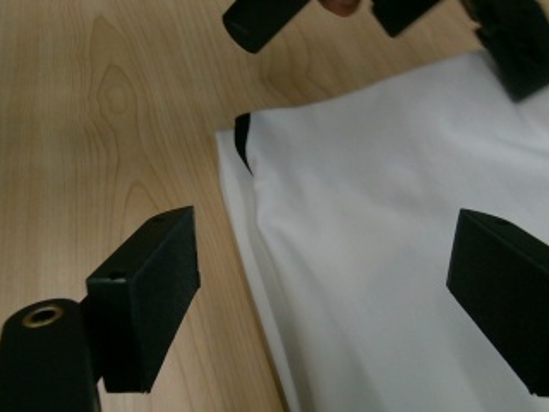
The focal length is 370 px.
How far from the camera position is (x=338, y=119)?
8.67 inches

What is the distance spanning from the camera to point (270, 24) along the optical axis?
165 mm

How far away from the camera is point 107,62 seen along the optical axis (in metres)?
0.247

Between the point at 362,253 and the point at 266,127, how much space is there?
91 mm

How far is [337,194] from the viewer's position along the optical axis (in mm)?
194

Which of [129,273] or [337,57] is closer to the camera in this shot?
[129,273]

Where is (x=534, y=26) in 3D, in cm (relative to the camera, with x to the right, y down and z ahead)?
(10.1, -7.0, 14.0)

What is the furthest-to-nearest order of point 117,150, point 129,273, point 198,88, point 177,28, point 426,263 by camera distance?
point 177,28, point 198,88, point 117,150, point 426,263, point 129,273

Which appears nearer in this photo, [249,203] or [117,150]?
[249,203]

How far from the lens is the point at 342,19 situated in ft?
0.917

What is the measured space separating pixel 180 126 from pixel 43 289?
10.9cm

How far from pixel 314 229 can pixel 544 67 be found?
0.121 meters

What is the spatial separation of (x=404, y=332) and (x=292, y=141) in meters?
0.115

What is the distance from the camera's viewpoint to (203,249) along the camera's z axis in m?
0.179

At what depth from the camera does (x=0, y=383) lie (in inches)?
1.96

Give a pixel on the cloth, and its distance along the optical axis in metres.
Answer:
(405, 206), 0.191 metres

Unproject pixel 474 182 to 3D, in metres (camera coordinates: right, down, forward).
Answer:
(0.108, -0.012, 0.195)

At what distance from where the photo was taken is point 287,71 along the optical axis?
9.73 inches
